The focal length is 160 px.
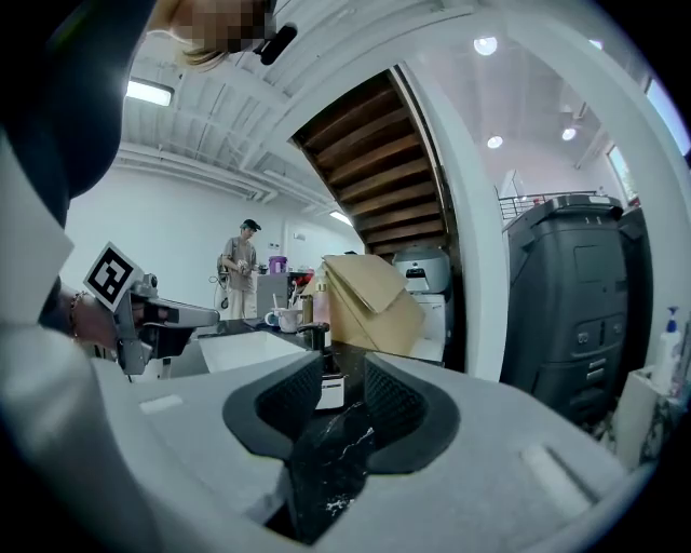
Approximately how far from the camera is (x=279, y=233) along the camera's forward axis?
9.164 ft

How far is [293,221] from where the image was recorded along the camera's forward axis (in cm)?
301.7

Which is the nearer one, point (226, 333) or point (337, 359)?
point (337, 359)

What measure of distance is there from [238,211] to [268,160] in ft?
3.058

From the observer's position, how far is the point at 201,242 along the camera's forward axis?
1.825 m

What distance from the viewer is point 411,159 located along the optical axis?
145.6cm

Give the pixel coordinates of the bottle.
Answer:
(333, 395)

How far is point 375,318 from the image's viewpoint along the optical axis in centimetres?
52.2

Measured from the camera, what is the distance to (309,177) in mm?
2364

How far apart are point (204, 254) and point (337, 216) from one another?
2.499 m

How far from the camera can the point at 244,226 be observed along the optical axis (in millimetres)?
1910

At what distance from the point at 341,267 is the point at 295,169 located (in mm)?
2305

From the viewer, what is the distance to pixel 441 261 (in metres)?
1.267

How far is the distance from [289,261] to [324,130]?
216.2 cm

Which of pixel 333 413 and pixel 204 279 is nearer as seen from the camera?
pixel 333 413

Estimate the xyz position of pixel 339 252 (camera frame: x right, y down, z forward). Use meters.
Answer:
(-0.096, -0.520, 3.944)

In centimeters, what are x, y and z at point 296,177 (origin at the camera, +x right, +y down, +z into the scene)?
(-74.3, -151.5, 230.9)
